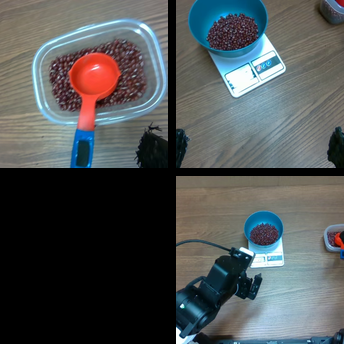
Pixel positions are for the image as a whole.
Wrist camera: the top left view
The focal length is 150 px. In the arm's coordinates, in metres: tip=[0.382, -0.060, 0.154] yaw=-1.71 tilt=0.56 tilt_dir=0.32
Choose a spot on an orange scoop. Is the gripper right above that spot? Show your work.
Orange scoop: pixel (94, 77)
Going straight down, the gripper lands at: (87, 118)
Error right in the image ≈ 0.002 m
Error up in the image ≈ 0.053 m
Image right, in the arm's axes = (cos(yaw), sin(yaw)) = (cos(-1.71), sin(-1.71)) = (-0.139, -0.990)
Image up, in the arm's axes = (-sin(yaw), cos(yaw)) = (0.990, -0.139)
Move = error right × image right + error up × image up = 0.002 × (-0.139, -0.990) + 0.053 × (0.990, -0.139) = (0.052, -0.009) m
Target = tip + move = (0.382, -0.060) + (0.052, -0.009) = (0.434, -0.069) m
Length of the move = √(0.052² + (-0.009)²) = 0.053 m
Lined up (within 0.02 m)? 0.053 ≥ 0.02, so no
